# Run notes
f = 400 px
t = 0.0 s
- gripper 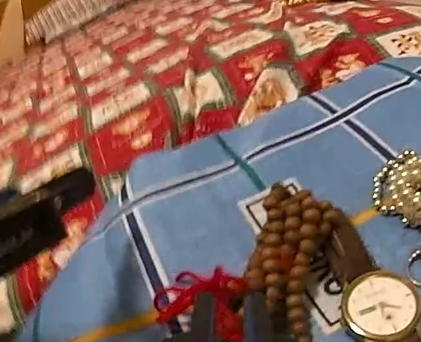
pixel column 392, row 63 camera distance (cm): 29.5
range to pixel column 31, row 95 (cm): 82.5
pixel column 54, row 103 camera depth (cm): 67.3
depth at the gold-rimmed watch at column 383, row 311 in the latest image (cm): 14.2
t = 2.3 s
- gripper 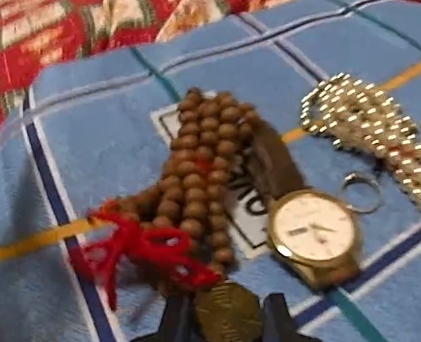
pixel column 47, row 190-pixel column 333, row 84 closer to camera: pixel column 47, row 190
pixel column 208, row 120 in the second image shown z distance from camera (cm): 16.0
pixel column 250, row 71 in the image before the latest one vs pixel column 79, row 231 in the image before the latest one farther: pixel column 250, row 71 in the image before the latest one
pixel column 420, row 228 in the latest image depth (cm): 14.1
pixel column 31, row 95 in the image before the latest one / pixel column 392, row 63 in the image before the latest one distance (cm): 77.4
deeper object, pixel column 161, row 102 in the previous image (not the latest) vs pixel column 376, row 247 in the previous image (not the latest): pixel column 161, row 102 in the previous image (not the latest)
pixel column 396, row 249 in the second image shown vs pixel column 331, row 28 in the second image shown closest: pixel column 396, row 249 in the second image shown
